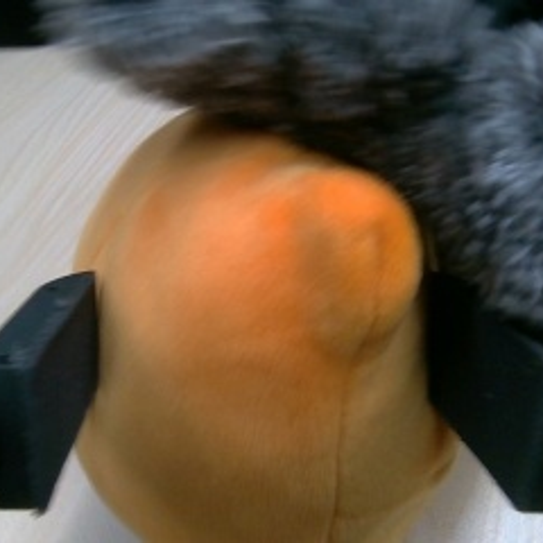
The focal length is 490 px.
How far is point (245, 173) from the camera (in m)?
0.07
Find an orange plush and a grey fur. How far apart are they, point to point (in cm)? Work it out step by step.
Orange plush: pixel (265, 435), depth ≈ 7.5 cm
Grey fur: pixel (519, 123), depth ≈ 8.1 cm
Gap across the image ≈ 6.6 cm
Depth gap = 8.1 - 7.5 = 0.6 cm
Distance = √(gap across the image² + depth gap²) = √(6.6² + 0.6²) = 6.6 cm
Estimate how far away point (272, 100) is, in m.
0.09
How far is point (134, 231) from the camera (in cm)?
8.6
